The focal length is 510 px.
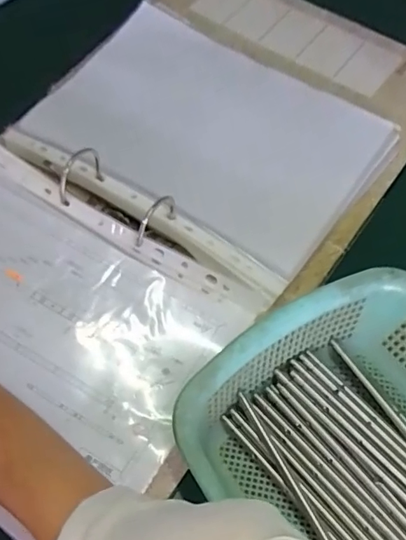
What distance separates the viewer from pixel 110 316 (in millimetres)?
395

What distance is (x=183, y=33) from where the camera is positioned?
0.565 metres

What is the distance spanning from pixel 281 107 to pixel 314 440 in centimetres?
33.4

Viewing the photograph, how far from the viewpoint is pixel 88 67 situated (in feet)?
1.767

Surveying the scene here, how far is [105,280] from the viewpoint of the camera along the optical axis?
1.340 ft

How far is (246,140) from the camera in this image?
1.786 feet

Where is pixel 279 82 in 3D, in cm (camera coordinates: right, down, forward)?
(7.2, -17.5, 56.0)

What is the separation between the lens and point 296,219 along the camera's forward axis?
519mm

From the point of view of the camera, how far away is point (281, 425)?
1.228ft

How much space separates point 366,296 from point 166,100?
0.957ft

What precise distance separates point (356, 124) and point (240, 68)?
129mm

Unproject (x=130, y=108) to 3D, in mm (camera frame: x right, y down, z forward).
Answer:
(-76, -152, 547)

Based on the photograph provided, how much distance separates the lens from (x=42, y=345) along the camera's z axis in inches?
14.87

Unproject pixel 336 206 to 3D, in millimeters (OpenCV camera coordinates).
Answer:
(123, -51, 510)

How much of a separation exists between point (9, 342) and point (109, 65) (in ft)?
0.994

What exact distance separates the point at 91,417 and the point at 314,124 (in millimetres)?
361

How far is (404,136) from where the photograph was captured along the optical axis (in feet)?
1.797

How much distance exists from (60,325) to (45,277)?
46mm
